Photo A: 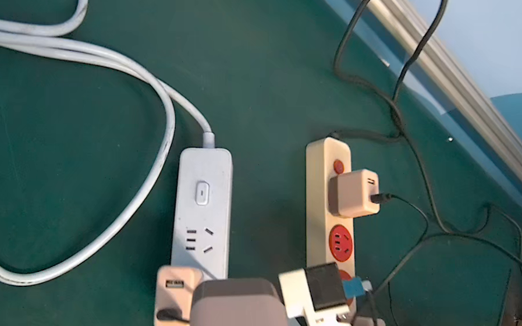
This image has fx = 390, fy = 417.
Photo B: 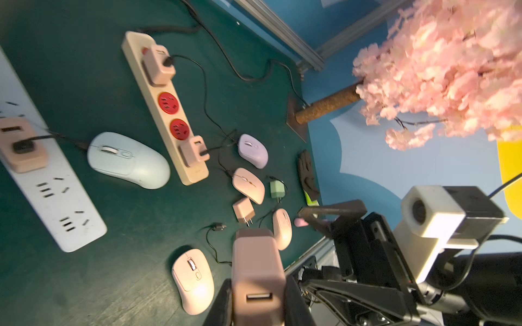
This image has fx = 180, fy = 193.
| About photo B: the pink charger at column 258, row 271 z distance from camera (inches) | 3 |
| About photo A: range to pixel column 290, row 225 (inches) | 16 |
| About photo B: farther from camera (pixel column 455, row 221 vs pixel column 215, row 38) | pixel column 215, row 38 |
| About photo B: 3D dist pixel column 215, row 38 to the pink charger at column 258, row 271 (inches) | 21 |
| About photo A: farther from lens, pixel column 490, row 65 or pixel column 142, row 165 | pixel column 490, row 65 |
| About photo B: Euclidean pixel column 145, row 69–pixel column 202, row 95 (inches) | 5 |
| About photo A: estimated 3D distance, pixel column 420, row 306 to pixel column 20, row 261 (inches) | 19 |
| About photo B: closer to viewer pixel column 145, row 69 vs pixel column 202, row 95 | pixel column 145, row 69 |
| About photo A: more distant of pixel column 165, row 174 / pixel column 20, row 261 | pixel column 165, row 174 |
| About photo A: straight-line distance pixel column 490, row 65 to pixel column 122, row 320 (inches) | 23 |
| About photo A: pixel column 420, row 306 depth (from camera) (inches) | 21 |
